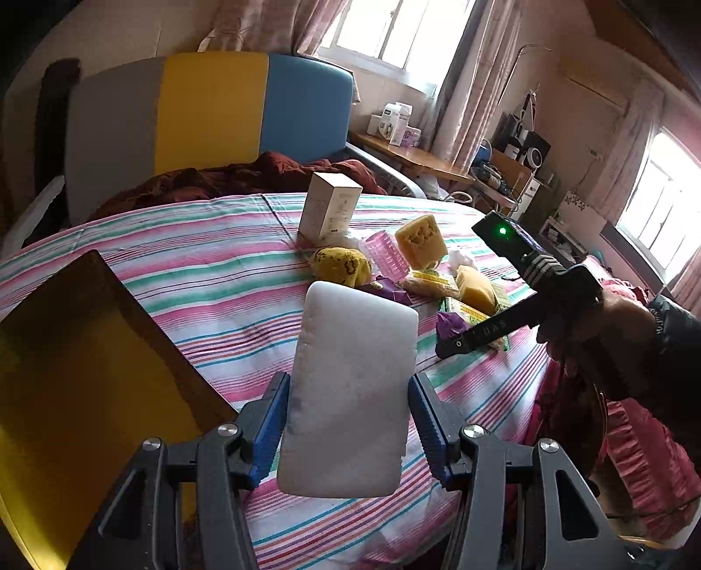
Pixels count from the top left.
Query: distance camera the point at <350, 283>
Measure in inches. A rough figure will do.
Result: 11 in from the camera.
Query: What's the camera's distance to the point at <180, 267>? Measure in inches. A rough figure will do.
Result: 11 in or so.
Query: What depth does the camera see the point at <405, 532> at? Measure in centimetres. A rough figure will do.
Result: I'd say 15 cm.
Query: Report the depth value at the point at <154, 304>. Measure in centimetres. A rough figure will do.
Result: The depth is 23 cm.
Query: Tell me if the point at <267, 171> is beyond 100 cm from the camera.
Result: No.
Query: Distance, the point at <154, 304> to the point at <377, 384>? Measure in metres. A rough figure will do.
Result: About 0.25 m, straight-line.
